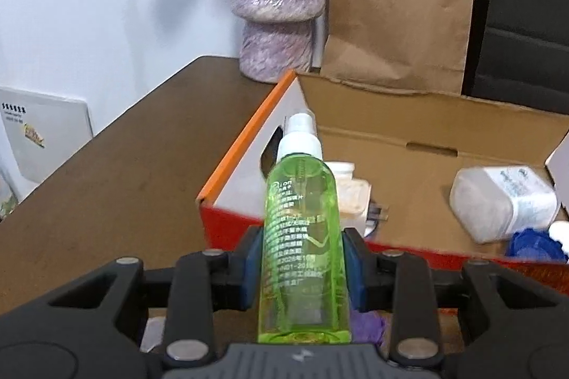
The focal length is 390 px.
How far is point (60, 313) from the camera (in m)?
0.061
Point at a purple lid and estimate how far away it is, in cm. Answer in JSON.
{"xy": [367, 327], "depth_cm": 21.2}
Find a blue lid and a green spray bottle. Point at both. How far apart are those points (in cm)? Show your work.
Blue lid: at (533, 246), depth ≈ 26.4 cm
Green spray bottle: at (304, 235), depth ≈ 13.5 cm
Offset across the image ≈ 18.8 cm
Depth offset = 26.4 - 13.5 = 12.9 cm
Total distance = √(offset across the image² + depth offset²) = √(18.8² + 12.9²) = 22.8 cm
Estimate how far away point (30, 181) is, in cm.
105.4
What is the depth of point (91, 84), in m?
0.797
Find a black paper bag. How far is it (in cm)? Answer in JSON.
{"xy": [565, 9], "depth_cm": 40.0}
